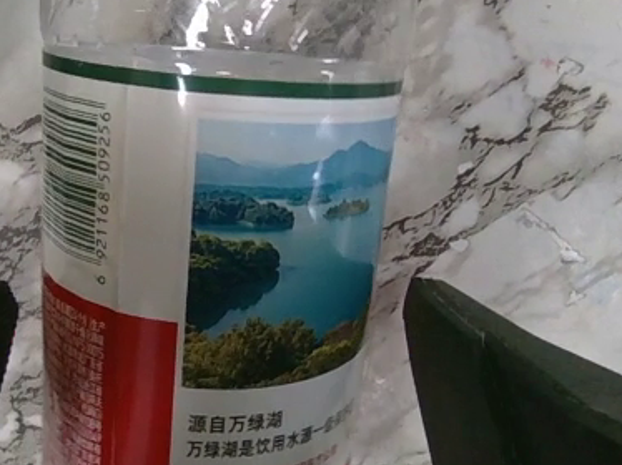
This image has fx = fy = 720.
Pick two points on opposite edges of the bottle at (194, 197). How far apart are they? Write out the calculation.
True size: about 5.3 cm
Edges: (44, 197), (385, 197)
Size in the image = 385 - 44 = 341 px
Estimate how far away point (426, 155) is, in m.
0.158
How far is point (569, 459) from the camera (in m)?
0.079
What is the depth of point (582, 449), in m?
0.076
